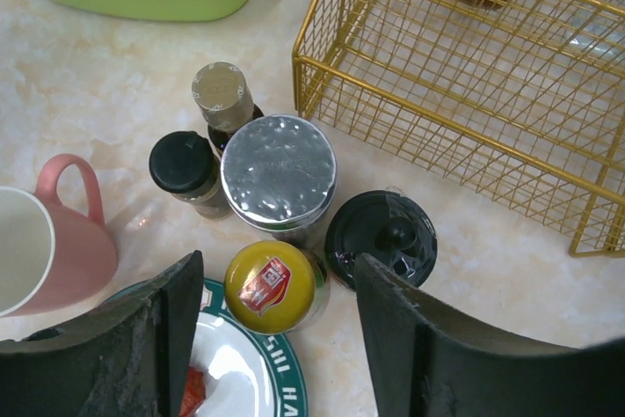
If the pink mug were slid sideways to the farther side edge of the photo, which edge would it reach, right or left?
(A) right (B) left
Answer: A
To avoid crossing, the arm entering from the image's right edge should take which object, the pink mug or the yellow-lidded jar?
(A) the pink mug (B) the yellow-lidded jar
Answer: B
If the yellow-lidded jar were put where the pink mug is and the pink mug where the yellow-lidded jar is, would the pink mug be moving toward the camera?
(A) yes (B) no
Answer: A
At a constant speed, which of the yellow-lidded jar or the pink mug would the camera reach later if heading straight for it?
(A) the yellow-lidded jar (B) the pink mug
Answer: B
